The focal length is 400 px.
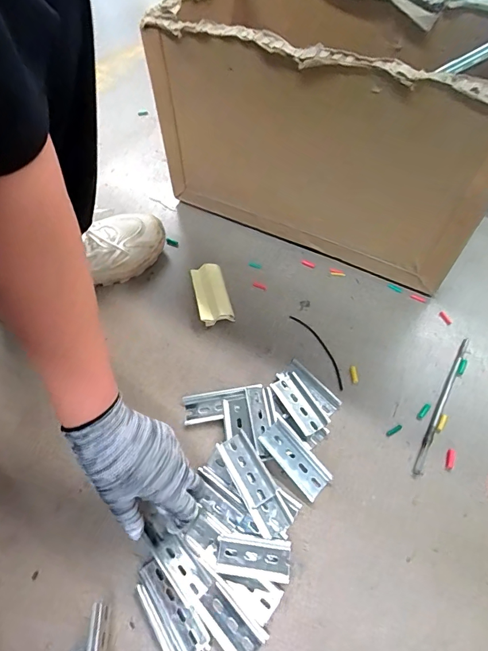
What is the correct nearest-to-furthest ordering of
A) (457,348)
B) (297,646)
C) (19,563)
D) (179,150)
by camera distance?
(297,646) → (19,563) → (457,348) → (179,150)

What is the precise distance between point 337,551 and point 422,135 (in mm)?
433

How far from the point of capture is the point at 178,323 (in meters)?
0.55

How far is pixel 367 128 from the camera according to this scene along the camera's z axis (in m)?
0.43

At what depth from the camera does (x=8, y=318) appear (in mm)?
289

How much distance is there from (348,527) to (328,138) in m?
0.43

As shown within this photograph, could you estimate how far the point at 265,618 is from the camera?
369 millimetres

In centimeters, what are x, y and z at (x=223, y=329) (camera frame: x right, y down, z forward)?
(-2.9, 0.5, 54.4)

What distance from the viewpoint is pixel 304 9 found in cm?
57.8

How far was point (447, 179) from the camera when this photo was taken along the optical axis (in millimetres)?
428

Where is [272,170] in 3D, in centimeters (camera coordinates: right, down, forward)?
(3.9, -21.1, 54.0)

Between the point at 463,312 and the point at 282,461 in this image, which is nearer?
the point at 282,461

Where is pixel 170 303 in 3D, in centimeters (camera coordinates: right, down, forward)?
(-10.7, -3.2, 57.5)

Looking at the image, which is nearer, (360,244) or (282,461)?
(282,461)

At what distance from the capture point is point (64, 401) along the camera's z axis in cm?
32.3

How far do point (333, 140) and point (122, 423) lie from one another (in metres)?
0.39

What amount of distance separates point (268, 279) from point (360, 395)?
0.687 ft

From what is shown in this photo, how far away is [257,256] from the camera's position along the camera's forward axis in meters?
0.61

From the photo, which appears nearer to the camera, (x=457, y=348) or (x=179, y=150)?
(x=457, y=348)

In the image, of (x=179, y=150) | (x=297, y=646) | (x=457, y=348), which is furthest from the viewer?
(x=179, y=150)

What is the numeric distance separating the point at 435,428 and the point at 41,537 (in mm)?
445

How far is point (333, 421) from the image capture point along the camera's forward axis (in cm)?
46.8

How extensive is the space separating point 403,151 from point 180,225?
0.36m
